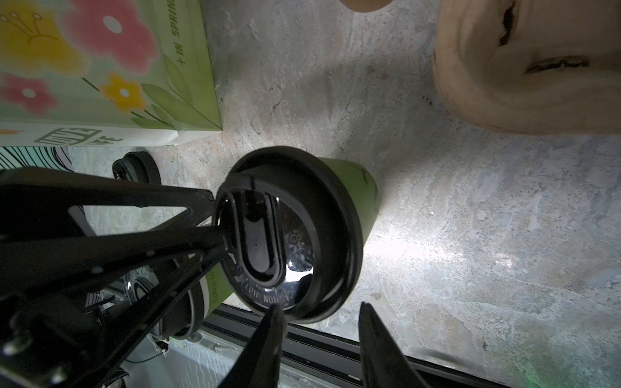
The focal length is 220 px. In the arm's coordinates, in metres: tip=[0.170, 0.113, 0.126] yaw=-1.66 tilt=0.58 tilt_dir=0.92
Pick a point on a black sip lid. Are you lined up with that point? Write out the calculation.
Black sip lid: at (285, 210)
Going straight down, the gripper lands at: (325, 304)
Offset right in the picture ≈ -0.014 m
Offset up in the picture ≈ 0.042 m
Picture right, in the arm's axes = (cos(yaw), sin(yaw)) = (cos(-1.66), sin(-1.66)) = (-0.089, -0.996)
Picture up, in the arm's axes = (-sin(yaw), cos(yaw)) = (0.996, -0.089)
Move = offset right × picture right + offset up × picture up = -0.014 × (-0.089, -0.996) + 0.042 × (0.996, -0.089) = (0.043, 0.010) m
New position = tip + move = (0.170, 0.113) + (0.043, 0.010) = (0.213, 0.123) m
Distance to move = √(0.043² + 0.010²) = 0.044 m
Lined up (within 0.02 m)? 0.044 ≥ 0.02, so no
